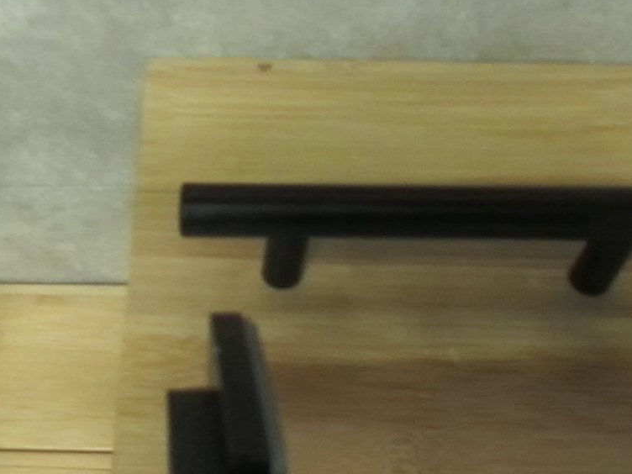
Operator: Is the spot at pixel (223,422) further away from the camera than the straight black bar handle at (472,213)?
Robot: no
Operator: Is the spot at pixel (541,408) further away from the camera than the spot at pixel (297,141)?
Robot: no
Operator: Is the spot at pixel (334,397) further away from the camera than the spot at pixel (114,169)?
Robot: no
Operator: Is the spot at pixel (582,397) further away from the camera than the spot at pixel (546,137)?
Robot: no
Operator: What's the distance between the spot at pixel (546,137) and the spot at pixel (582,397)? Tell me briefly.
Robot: About 7.9 centimeters, straight-line.
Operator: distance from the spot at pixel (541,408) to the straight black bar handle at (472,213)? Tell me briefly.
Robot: I'd say 4.9 centimeters.
